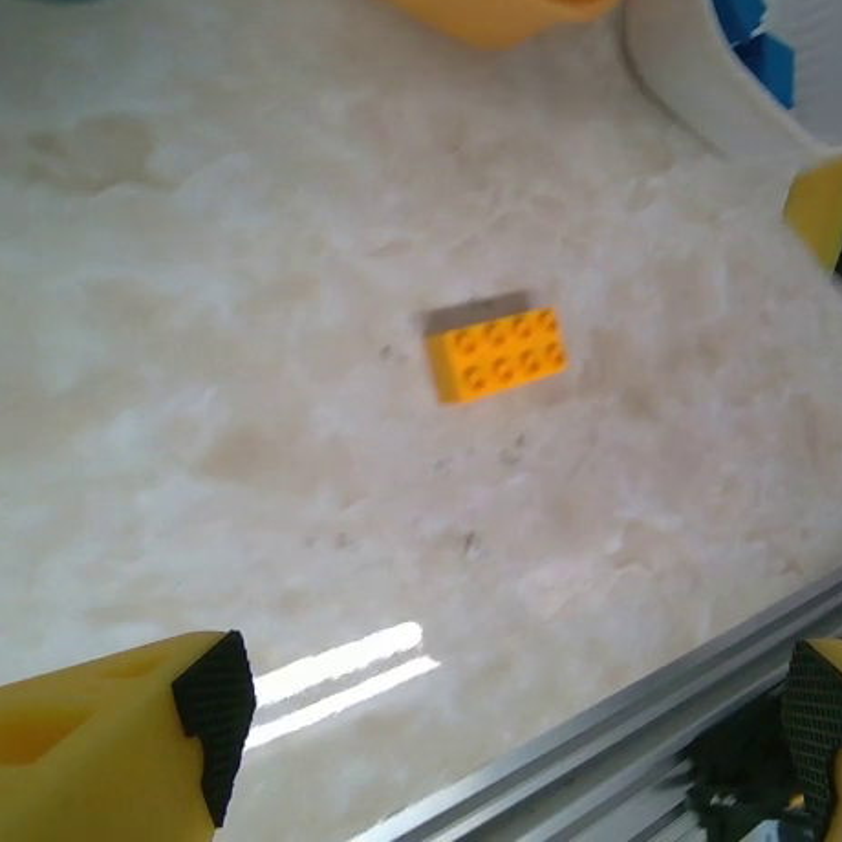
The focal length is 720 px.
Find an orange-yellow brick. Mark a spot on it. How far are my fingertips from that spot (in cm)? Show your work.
Where the fingertips would meet: at (519, 671), depth: about 9.4 cm
Orange-yellow brick: at (491, 357), depth: about 32.1 cm
Ahead = object depth - fingertip depth = 32.1 - 9.4 = 22.7 cm
Right of the fingertips: about -1.0 cm
Down from the fingertips: about -5.7 cm
Distance = sqrt(ahead^2 + right^2 + down^2) = sqrt(22.7^2 + (-1.0)^2 + (-5.7)^2) = 23.4 cm
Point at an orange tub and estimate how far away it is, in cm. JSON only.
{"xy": [491, 4], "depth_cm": 29.3}
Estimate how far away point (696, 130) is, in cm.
43.4
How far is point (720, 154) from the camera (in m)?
0.458
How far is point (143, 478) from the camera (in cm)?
25.3
